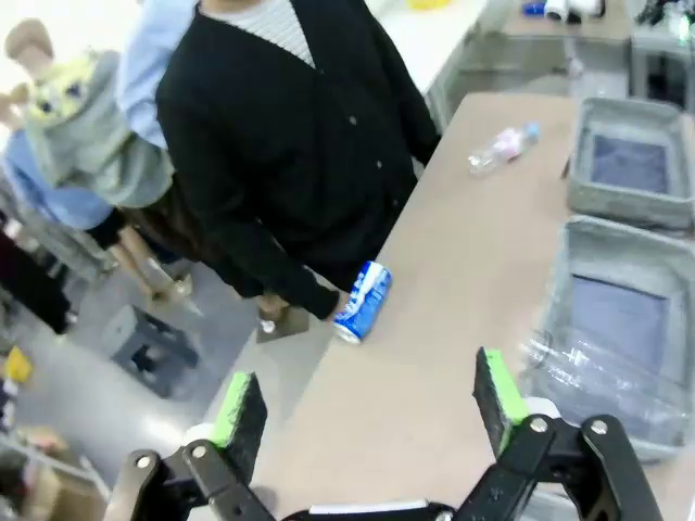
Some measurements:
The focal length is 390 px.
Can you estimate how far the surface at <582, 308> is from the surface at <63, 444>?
approx 258.9 cm
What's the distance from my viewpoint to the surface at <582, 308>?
49.0 cm from the camera.
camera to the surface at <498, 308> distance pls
55.6 cm or so.
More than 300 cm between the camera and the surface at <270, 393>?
no
